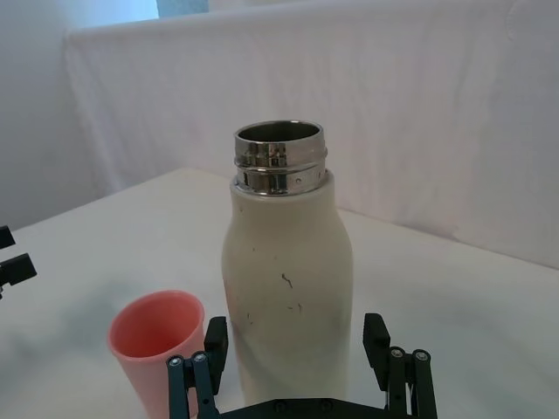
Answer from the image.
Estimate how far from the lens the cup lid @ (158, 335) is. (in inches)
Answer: 11.1 inches.
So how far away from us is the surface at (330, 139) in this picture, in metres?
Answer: 0.511 metres.
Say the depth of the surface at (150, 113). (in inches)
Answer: 29.8 inches.
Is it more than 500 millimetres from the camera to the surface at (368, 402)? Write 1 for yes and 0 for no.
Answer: 0
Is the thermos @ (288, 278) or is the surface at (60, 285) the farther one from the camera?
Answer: The surface at (60, 285).
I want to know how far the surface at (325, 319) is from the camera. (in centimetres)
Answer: 16.0 centimetres.
